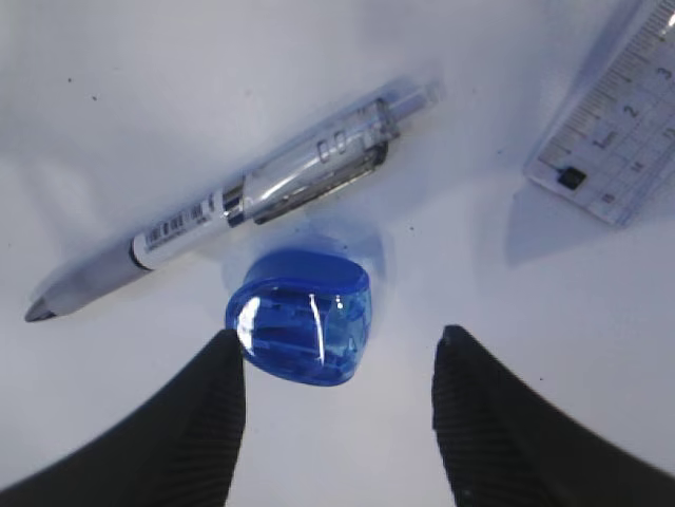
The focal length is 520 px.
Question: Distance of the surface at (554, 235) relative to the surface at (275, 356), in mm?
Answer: 84

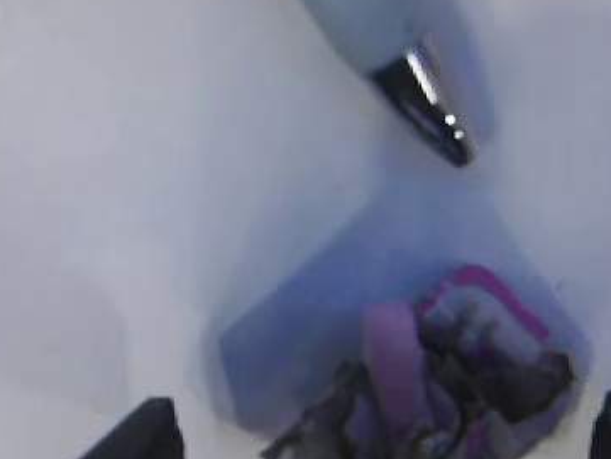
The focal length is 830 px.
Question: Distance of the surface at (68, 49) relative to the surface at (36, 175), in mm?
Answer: 19

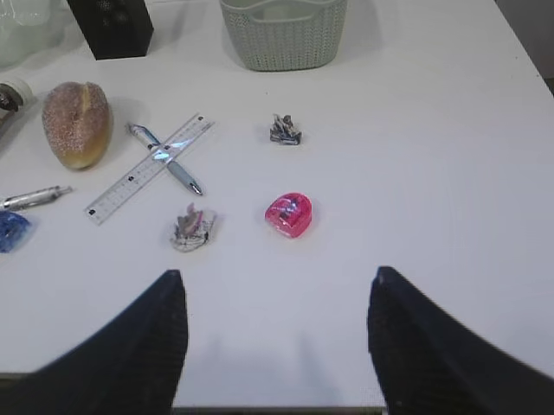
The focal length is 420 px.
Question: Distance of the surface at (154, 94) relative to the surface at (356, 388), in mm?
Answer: 405

